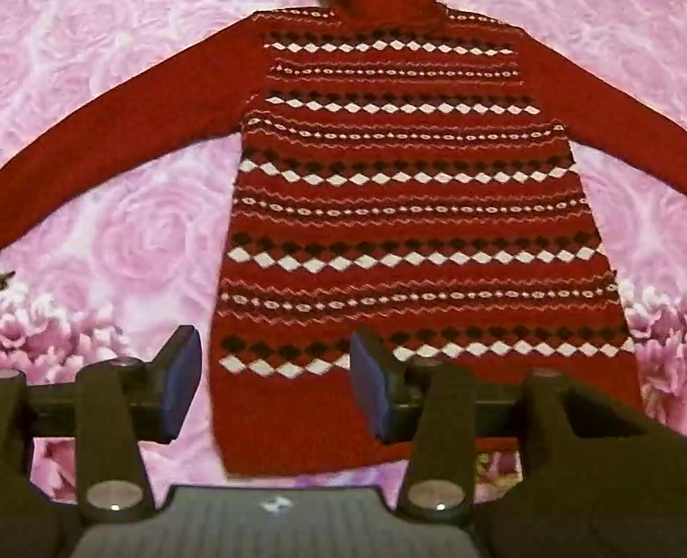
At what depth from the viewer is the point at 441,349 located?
49.2cm

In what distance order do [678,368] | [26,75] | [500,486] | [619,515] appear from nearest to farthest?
[619,515]
[500,486]
[678,368]
[26,75]

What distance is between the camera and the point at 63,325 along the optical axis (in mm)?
467

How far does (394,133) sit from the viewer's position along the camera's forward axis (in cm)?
59.7

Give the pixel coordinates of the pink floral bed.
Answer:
(152, 226)

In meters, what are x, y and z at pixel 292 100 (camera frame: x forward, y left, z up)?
(0.601, 0.056, 0.202)

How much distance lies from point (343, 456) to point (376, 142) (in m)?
0.331

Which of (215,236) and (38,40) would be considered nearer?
(215,236)

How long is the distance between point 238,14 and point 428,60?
0.871ft

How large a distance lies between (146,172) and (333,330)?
0.261m

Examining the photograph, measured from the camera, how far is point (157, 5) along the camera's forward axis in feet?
2.211

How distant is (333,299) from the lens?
50.6cm

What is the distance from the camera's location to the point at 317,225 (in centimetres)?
53.6

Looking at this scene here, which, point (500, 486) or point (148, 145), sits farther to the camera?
point (148, 145)

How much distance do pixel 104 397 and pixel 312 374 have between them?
39.0 cm

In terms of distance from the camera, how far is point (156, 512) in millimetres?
62

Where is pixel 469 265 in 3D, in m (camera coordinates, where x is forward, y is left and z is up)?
(0.535, -0.124, 0.012)

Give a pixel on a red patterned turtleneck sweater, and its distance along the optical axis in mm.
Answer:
(423,192), 566 mm

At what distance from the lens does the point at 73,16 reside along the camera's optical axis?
0.652m
